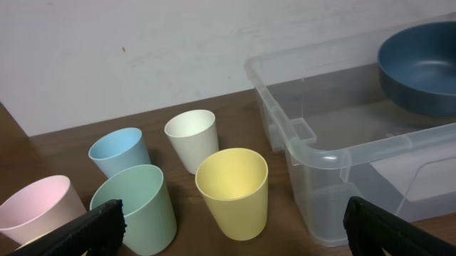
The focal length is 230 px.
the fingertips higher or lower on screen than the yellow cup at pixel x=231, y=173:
lower
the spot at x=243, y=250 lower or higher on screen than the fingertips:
lower
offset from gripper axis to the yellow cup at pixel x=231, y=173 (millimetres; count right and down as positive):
[+3, +102]
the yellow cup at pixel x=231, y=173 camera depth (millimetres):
282
